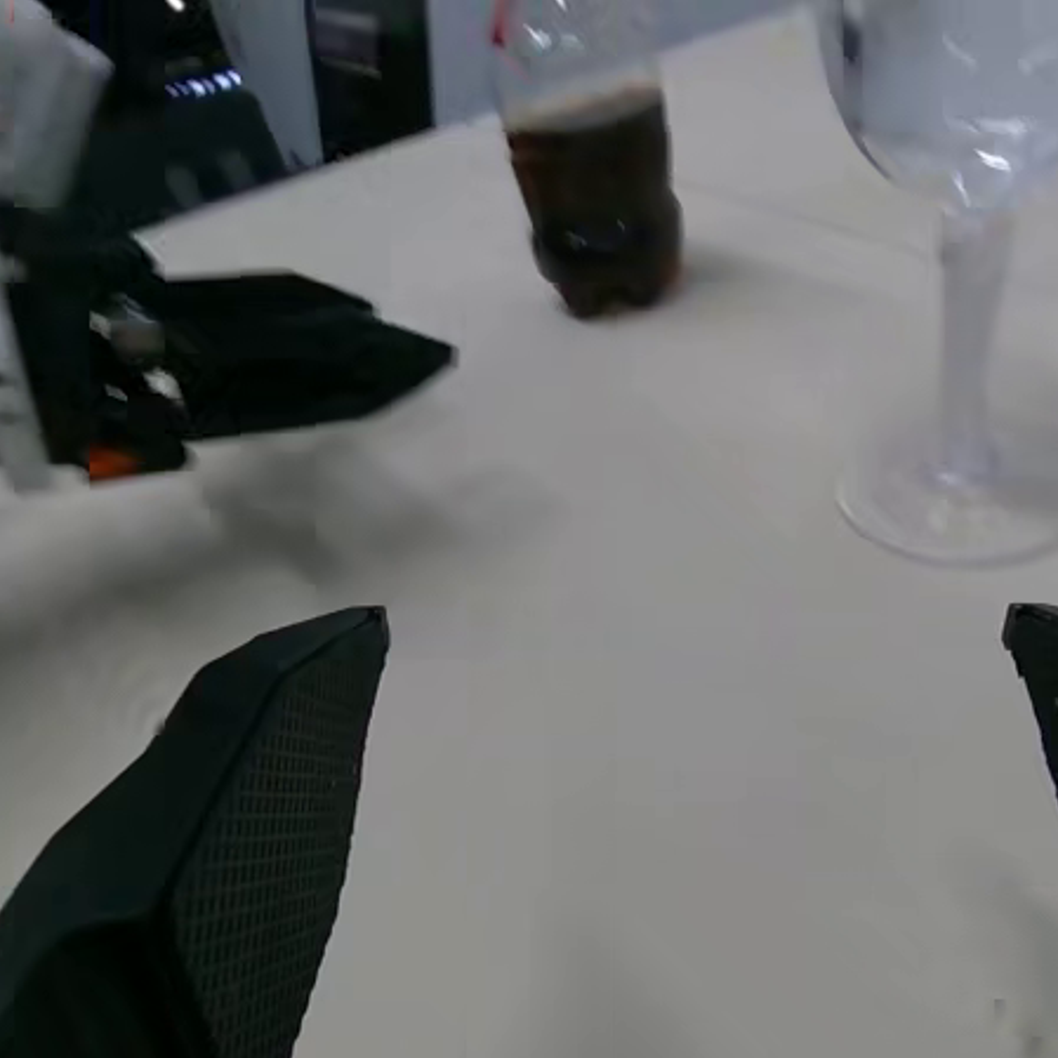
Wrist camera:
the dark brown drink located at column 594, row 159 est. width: 5.7 cm
